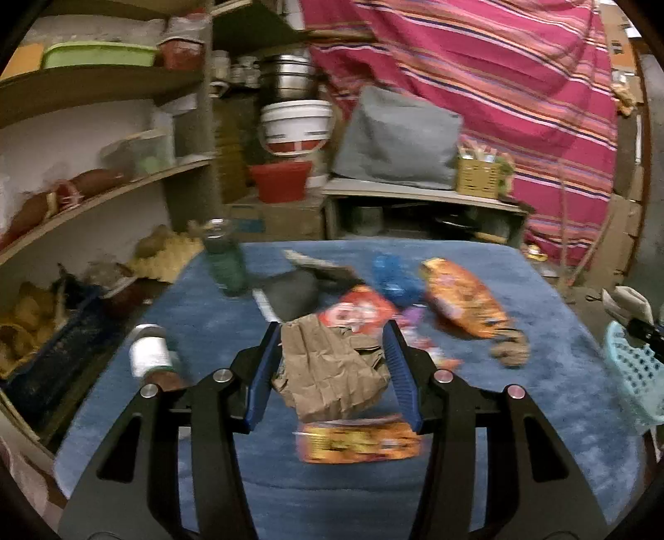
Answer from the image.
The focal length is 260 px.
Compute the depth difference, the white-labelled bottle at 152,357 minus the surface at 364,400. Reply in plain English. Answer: My estimate is 0.122 metres.
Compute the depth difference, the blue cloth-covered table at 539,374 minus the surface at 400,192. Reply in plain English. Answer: My estimate is -0.573 metres.
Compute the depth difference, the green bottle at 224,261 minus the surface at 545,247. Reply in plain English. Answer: My estimate is -0.766 metres.
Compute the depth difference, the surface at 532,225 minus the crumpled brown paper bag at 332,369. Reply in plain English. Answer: My estimate is 0.992 metres.
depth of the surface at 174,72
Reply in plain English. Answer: Maybe 0.442 metres.
